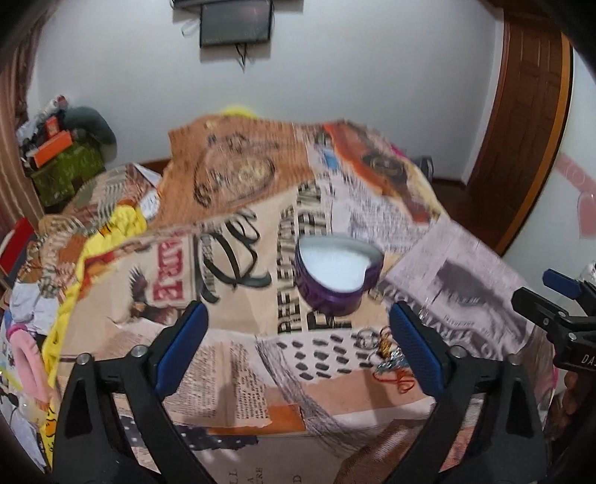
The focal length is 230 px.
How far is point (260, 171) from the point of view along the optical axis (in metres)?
0.563

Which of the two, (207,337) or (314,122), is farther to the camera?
(314,122)

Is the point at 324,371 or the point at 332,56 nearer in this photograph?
the point at 324,371

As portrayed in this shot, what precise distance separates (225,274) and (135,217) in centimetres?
39.4

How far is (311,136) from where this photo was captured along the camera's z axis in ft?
2.498

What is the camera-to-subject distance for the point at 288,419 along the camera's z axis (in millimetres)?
125

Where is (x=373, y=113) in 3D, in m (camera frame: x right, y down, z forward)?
(0.520, -0.875, 1.355)

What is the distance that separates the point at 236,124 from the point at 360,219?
514mm

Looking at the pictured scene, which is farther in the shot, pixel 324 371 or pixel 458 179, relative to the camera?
pixel 458 179

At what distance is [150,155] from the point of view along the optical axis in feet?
4.142

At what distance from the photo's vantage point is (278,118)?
1.307 metres

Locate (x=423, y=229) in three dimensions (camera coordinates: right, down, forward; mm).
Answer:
(210, -17, 343)

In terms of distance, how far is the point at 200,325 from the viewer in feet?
0.309

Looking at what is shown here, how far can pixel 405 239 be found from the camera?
319mm

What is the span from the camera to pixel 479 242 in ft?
1.024

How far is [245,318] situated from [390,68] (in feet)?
5.424

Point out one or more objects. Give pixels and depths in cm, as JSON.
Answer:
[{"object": "bed", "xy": [465, 268], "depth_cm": 26.7}]

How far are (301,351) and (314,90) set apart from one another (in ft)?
4.772
